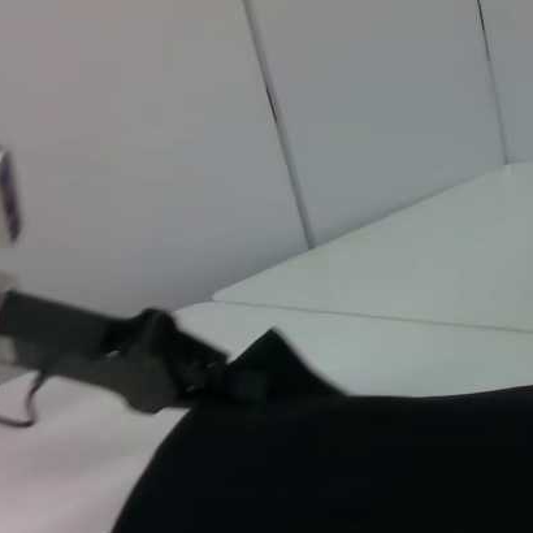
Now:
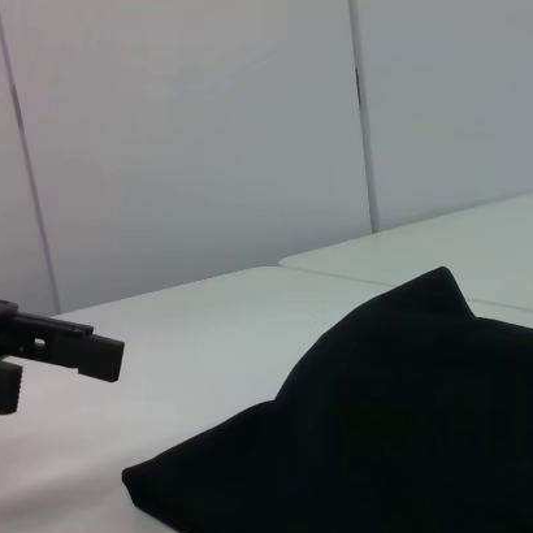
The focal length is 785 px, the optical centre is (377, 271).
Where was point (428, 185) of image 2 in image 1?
[359, 190]
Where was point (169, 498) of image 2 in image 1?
out of view
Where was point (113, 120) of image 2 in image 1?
[15, 176]
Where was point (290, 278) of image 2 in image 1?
[221, 315]
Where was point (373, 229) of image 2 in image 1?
[309, 244]
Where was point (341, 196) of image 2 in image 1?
[270, 216]
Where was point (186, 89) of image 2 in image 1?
[88, 132]
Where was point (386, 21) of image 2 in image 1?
[290, 31]
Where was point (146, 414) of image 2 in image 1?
[58, 507]
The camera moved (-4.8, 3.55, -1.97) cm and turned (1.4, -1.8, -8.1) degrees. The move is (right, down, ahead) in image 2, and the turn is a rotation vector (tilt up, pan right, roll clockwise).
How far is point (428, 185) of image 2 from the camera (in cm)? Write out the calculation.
Same point in image 1: (359, 190)
Lens distortion: small
With the camera's turn undone = (359, 190) rotated by (-1.4, 1.8, 8.1) degrees = (394, 209)
Shift in x = 394 − 428 = -34 px
Pixels from centre = 394 − 377 = 17 px
Depth = (focal length × move right − pixels from centre × move ahead) / shift = (785 × (-4.8) − 17 × (-1.97)) / (-34) = (-3768 − (-33.49)) / (-34) = -3734.51 / (-34) = 109.8 cm
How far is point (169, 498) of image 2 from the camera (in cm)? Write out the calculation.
Same point in image 1: out of view, so can't triangulate
Depth ≈ 37.5 cm
